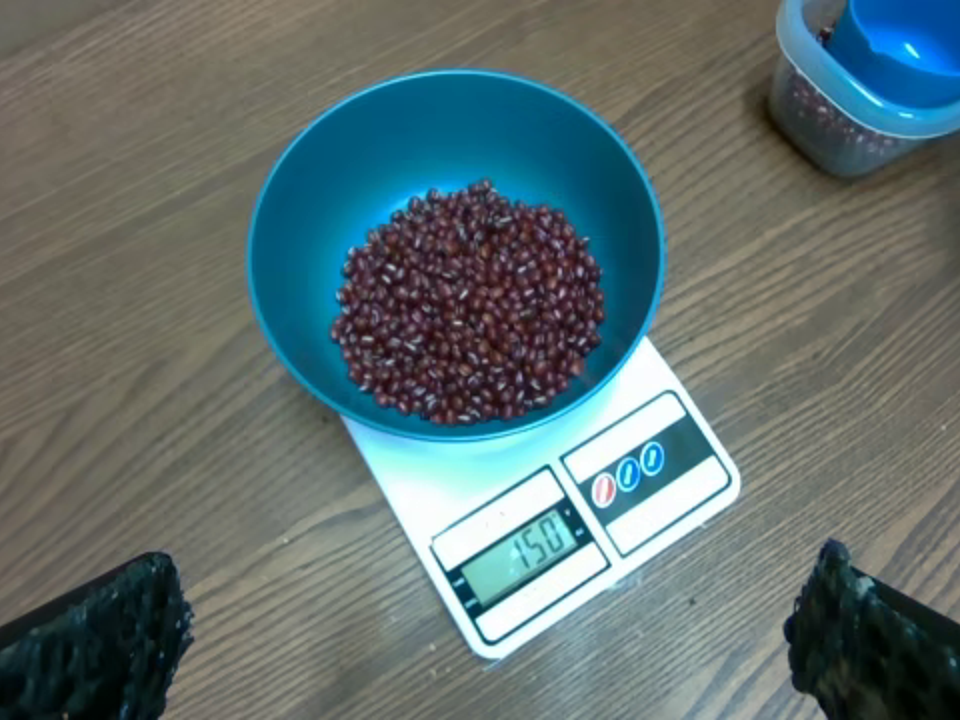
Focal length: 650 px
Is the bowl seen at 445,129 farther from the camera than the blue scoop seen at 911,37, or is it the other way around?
the blue scoop
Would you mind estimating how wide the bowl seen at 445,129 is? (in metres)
approx. 0.168 m
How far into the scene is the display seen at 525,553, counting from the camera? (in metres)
approx. 0.306 m
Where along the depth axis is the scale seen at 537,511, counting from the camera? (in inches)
approx. 12.2 in
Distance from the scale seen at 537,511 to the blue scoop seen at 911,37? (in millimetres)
approx. 358 mm
